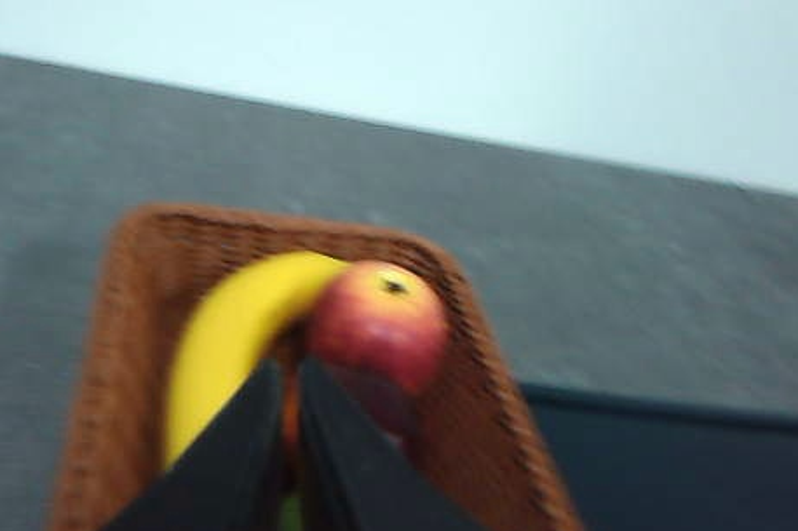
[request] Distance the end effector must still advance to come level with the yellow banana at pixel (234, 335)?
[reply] 0.217 metres
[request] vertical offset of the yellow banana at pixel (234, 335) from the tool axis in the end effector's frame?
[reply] Down 0.121 metres
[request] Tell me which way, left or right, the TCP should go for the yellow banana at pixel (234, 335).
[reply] Left
